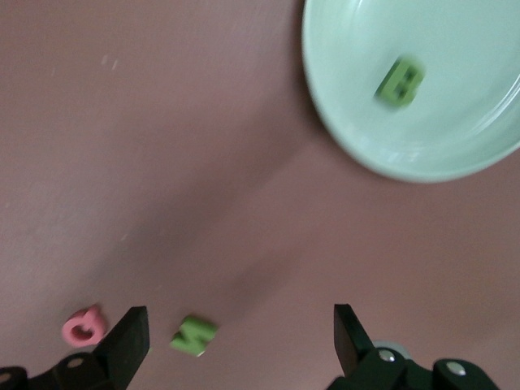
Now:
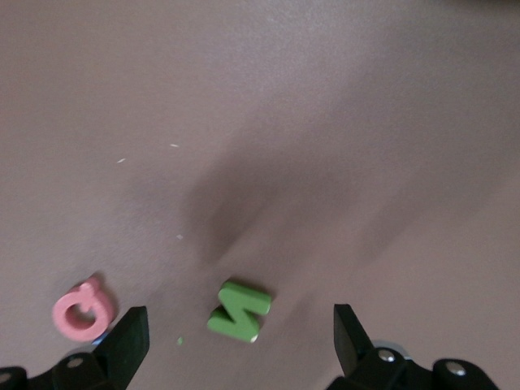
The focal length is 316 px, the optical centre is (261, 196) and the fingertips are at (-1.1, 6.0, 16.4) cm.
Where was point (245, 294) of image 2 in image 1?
[200, 326]
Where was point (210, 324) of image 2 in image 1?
[171, 343]
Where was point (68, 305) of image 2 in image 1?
[74, 325]
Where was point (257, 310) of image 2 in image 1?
[206, 337]
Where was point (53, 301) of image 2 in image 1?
[61, 319]
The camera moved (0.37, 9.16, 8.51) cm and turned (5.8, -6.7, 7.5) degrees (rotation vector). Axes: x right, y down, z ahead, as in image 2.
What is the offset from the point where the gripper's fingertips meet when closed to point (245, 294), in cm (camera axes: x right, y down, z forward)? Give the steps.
Same point in image 1: (200, 326)
Lens distortion: small
With the camera's turn undone = (200, 326) rotated by (-5.8, 6.7, -7.5) degrees = (256, 368)
Disparity in y = 368 - 294 = 74 px
Pixels from centre = 368 - 196 = 172 px
Depth = (focal length * move down - pixels from centre * move ahead) / disparity = (316 * 9.16 - 172 * 8.51) / 74 = (2894.56 - 1463.72) / 74 = 1430.84 / 74 = 19.3 cm
Right of the camera = (x - centre x) * depth / focal length = (245 - 261) * 19.3 / 316 = -1.0 cm
Down from the camera = (y - centre y) * depth / focal length = (294 - 196) * 19.3 / 316 = 6.0 cm
From the fingertips = (right, down, depth) - fingertips = (-1.0, 6.0, 19.3) - (-1.1, 6.0, 16.4) = (0.1, 0.0, 2.9) cm
Between the fingers? no
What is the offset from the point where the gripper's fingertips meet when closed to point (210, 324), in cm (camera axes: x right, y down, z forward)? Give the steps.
Same point in image 1: (171, 343)
Lens distortion: small
With the camera's turn undone = (171, 343) rotated by (-5.8, 6.7, -7.5) degrees = (228, 389)
Disparity in y = 389 - 324 = 65 px
Pixels from centre = 389 - 196 = 193 px
Depth = (focal length * move down - pixels from centre * move ahead) / disparity = (316 * 9.16 - 193 * 8.51) / 65 = (2894.56 - 1642.43) / 65 = 1252.13 / 65 = 19.3 cm
Right of the camera: about -3.2 cm
Down from the camera: about 7.9 cm
From the fingertips = (right, down, depth) - fingertips = (-3.2, 7.9, 19.3) - (-1.1, 6.0, 16.4) = (-2.1, 1.9, 2.9) cm
Between the fingers? no
